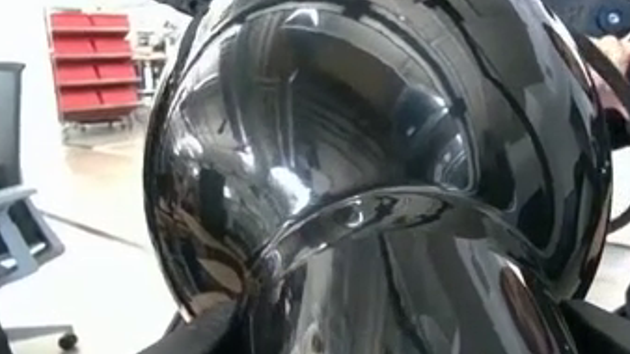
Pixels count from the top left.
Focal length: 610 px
depth order pixel (435, 300) vs pixel (217, 95) - farther: pixel (217, 95)
depth order pixel (500, 336) vs pixel (245, 237) - farther: pixel (245, 237)
depth order pixel (191, 189) vs pixel (258, 353) - farther: pixel (191, 189)
depth reading for pixel (360, 213): 9 cm
line length pixel (245, 237) to pixel (500, 336): 5 cm
